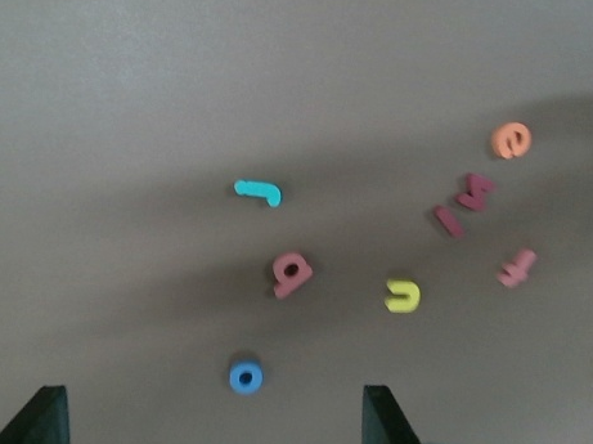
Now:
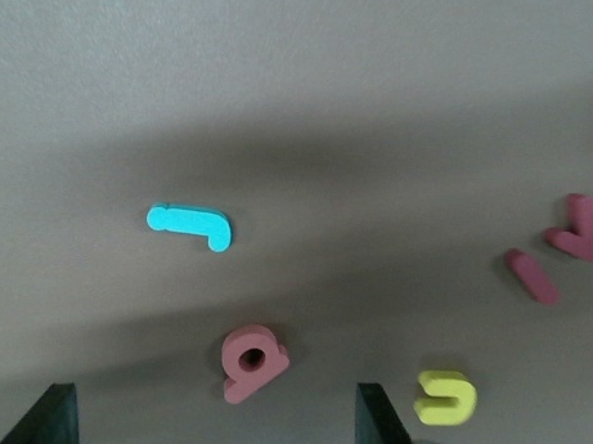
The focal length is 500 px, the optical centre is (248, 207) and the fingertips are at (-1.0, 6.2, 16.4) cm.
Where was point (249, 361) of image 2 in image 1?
[289, 272]
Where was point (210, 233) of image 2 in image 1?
[269, 196]
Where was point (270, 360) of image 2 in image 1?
[302, 271]
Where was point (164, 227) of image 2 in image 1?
[244, 192]
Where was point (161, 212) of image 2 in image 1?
[242, 184]
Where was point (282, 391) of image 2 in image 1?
[308, 292]
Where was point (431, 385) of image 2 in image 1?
[393, 286]
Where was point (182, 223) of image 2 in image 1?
[254, 190]
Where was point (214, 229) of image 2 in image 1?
[271, 193]
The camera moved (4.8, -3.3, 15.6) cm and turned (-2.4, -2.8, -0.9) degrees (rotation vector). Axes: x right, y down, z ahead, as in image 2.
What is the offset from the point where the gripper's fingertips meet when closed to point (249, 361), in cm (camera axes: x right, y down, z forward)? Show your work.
Same point in image 1: (289, 272)
Lens distortion: small
With the camera's turn undone = (289, 272) rotated by (2.4, 2.8, 0.9) degrees = (313, 252)
Disparity in y = 252 - 361 = -109 px
Pixels from centre = 252 - 207 = 45 px
Depth = (focal length × move down - pixels from centre × move ahead) / disparity = (500 × (-3.3) - 45 × 15.6) / (-109) = (-1650 - 702) / (-109) = -2352 / (-109) = 21.6 cm
Right of the camera = (x - centre x) × depth / focal length = (249 - 248) × 21.6 / 500 = 0.0 cm
Down from the camera = (y - centre y) × depth / focal length = (361 - 207) × 21.6 / 500 = 6.7 cm
Offset = (right, down, depth) - fingertips = (0.0, 6.7, 21.6) - (-1.0, 6.2, 16.4) = (1.0, 0.5, 5.2) cm
Would closing now pinch that exact spot? no
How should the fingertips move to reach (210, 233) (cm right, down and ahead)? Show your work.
Same point in image 1: (269, 196)
Lens distortion: small
With the camera's turn undone = (269, 196) rotated by (2.4, 2.8, 0.9) degrees = (294, 175)
Disparity in x = 294 - 210 = 84 px
Pixels from centre = 294 - 248 = 46 px
Depth = (focal length × move right - pixels from centre × move ahead) / disparity = (500 × 4.8 - 46 × 15.6) / 84 = (2400 - 717.6) / 84 = 1682.4 / 84 = 20.0 cm
Right of the camera = (x - centre x) × depth / focal length = (210 - 248) × 20.0 / 500 = -1.5 cm
Down from the camera = (y - centre y) × depth / focal length = (233 - 207) × 20.0 / 500 = 1.0 cm
Offset = (right, down, depth) - fingertips = (-1.5, 1.0, 20.0) - (-1.0, 6.2, 16.4) = (-0.5, -5.2, 3.6) cm
Would closing now pinch that exact spot? no
